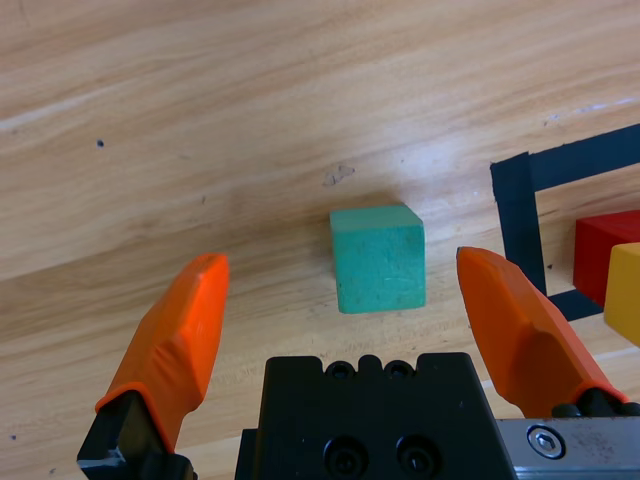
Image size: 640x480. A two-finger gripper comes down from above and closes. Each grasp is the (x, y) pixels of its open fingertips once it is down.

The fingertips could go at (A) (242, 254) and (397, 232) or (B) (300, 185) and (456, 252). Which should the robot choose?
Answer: B

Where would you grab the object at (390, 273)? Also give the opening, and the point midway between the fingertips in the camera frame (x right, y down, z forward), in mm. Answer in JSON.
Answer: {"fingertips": [[311, 255], [433, 243]], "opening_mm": 62, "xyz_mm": [27, 3, 203]}

